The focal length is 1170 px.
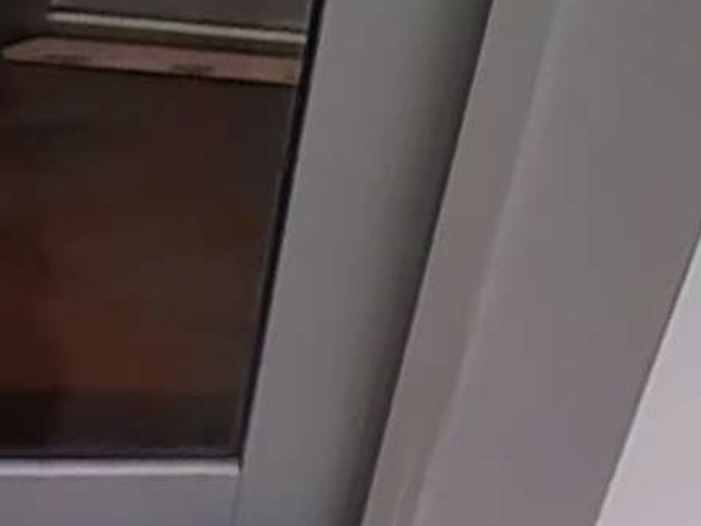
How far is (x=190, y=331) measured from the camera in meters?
1.826

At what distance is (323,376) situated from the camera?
520 millimetres

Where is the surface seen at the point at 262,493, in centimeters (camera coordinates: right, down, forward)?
(-4.1, 10.6, 53.3)

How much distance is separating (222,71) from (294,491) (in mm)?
1248

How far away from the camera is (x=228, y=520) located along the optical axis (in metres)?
0.536

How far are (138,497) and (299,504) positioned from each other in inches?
3.00

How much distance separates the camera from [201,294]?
1.795 meters

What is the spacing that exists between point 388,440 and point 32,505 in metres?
0.160

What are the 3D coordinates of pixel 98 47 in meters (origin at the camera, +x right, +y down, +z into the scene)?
(-0.364, -0.312, 1.674)

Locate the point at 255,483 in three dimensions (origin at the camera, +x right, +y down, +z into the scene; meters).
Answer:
(-0.043, 0.101, 0.529)

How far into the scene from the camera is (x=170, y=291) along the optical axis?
178.7 cm

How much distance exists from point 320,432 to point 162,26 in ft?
4.409

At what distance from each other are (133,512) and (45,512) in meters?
0.040

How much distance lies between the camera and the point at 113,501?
1.685ft

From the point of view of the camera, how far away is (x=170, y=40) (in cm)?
179.3

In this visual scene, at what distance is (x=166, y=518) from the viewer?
526mm

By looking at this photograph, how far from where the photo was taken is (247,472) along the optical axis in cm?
52.5
